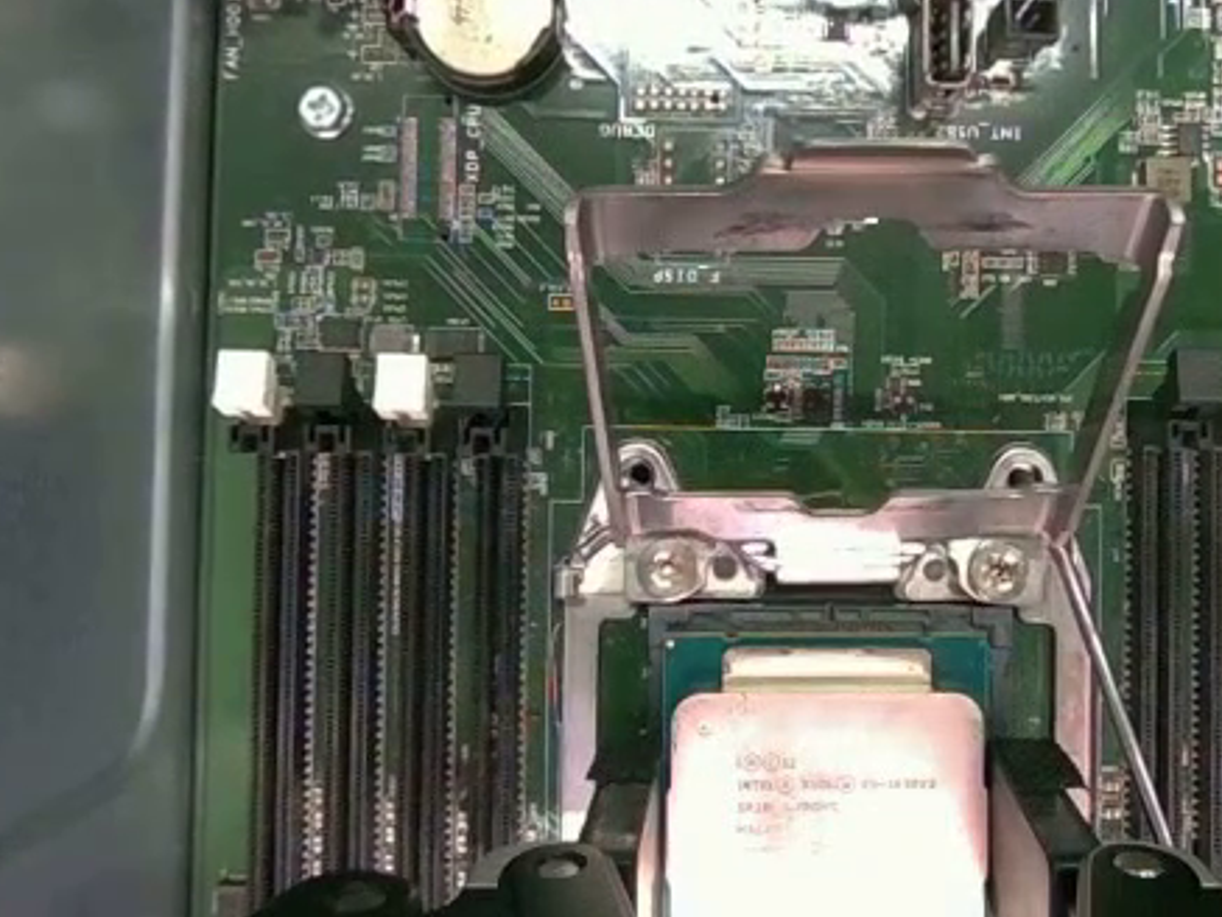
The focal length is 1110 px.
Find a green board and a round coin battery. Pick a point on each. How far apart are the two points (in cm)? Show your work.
Green board: at (350, 255), depth: about 16.1 cm
Round coin battery: at (479, 12), depth: about 15.7 cm
Gap across the image: about 4.0 cm
Depth gap = 16.1 - 15.7 = 0.4 cm
Straight-line distance = sqrt(gap across the image^2 + depth gap^2) = sqrt(4.0^2 + 0.4^2) = 4.0 cm
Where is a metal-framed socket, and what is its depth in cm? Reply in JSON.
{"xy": [837, 568], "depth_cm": 15.6}
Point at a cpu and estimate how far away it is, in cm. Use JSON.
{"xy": [831, 823], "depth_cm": 14.5}
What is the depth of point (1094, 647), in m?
0.160
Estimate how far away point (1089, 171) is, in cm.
16.5
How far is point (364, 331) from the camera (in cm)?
16.1
